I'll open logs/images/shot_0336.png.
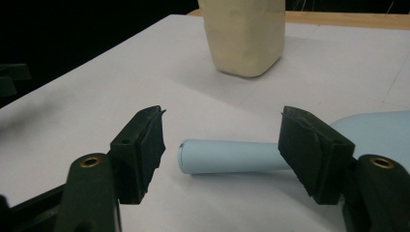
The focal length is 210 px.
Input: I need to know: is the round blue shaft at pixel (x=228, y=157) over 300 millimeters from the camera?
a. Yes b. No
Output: b
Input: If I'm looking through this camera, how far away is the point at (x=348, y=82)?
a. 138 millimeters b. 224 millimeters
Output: b
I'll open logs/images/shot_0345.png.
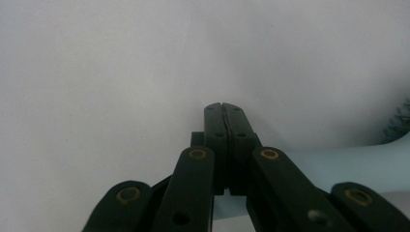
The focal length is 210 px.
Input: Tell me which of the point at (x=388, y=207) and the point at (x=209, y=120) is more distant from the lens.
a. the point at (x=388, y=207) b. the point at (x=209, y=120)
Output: b
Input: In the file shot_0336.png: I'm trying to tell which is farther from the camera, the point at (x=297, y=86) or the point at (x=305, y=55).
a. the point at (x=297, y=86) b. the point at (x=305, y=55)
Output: b
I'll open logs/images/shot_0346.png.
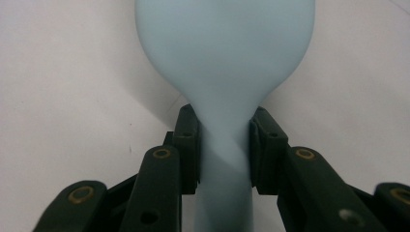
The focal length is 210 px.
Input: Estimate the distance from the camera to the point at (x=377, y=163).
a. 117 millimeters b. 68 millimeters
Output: a
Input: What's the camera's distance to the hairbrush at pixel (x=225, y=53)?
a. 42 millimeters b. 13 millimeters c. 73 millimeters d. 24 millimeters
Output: c
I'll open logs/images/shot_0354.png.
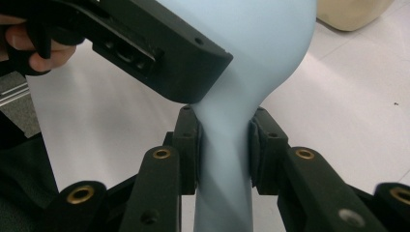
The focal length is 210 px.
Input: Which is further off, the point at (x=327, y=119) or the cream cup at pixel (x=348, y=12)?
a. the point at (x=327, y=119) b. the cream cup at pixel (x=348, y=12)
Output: b
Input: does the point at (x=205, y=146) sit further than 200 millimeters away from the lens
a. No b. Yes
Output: a
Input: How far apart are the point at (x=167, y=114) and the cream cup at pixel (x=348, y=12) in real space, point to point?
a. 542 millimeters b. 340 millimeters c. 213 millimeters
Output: c
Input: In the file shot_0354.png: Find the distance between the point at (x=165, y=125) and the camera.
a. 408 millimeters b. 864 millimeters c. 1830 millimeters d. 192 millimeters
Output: d
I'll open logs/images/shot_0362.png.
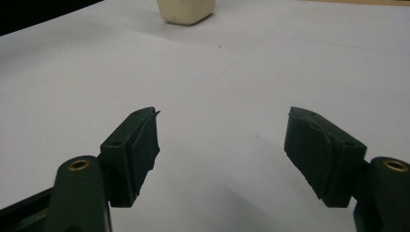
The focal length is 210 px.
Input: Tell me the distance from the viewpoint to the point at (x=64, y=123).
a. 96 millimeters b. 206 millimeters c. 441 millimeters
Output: b
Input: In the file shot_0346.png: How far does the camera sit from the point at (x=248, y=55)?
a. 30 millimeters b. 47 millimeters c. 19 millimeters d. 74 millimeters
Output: d
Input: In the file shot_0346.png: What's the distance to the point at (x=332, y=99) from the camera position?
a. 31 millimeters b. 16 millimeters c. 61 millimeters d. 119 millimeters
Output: d
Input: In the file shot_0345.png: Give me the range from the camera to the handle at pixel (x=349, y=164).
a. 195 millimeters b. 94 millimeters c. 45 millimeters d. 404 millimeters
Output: b
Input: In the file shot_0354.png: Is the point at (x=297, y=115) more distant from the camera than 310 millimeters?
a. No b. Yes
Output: a
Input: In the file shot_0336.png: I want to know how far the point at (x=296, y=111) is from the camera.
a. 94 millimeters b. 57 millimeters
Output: a
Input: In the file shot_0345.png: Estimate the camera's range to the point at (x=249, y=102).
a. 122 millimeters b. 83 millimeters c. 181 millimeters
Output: a
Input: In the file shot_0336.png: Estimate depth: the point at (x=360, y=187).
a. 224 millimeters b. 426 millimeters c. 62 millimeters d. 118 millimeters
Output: c
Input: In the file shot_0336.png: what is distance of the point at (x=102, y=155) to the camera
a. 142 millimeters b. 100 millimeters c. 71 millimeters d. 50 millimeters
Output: c
